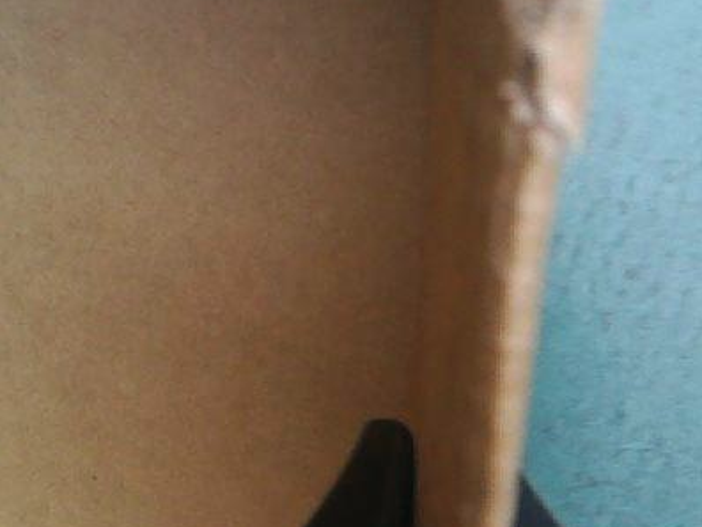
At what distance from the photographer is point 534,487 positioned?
0.25 m

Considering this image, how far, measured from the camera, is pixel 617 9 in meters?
0.24

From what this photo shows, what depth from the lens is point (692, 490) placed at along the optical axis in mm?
241

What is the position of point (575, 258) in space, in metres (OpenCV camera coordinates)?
(0.063, -0.001, 0.243)

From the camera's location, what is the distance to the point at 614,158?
0.24 meters

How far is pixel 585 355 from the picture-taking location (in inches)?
9.56

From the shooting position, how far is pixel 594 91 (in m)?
0.24

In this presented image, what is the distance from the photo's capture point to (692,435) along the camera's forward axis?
24.1cm

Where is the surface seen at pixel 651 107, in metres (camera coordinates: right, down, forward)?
(0.084, -0.044, 0.240)

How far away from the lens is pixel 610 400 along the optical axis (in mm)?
242

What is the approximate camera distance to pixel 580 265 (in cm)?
24.2

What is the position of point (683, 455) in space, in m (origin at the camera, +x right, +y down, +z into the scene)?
(0.093, 0.054, 0.241)
